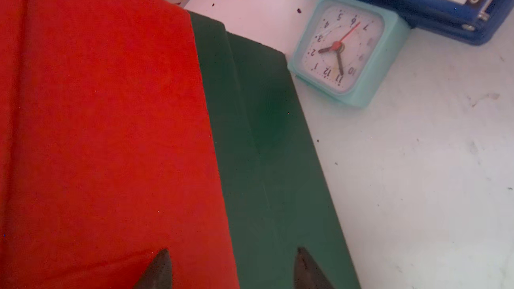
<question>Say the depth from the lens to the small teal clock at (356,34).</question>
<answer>17.8 centimetres.</answer>
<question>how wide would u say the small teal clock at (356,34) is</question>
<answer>6.4 centimetres.</answer>
